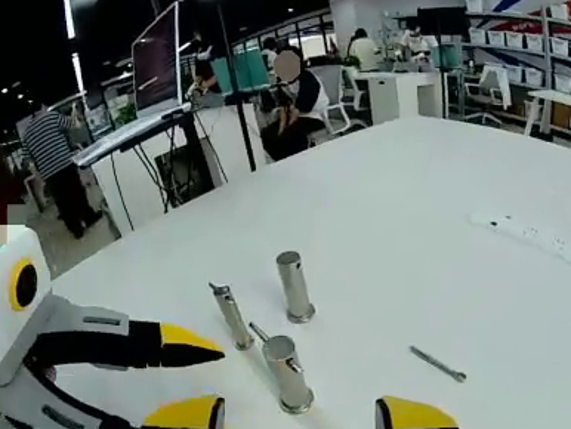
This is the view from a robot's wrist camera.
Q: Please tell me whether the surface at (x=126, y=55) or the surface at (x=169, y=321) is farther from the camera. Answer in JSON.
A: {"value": "surface at (x=126, y=55)"}
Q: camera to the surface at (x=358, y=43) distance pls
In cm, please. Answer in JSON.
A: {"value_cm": 452.2}
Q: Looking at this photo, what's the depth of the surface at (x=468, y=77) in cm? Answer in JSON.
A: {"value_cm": 394.4}
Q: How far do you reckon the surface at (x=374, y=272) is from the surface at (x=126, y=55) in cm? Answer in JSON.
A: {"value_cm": 530.8}
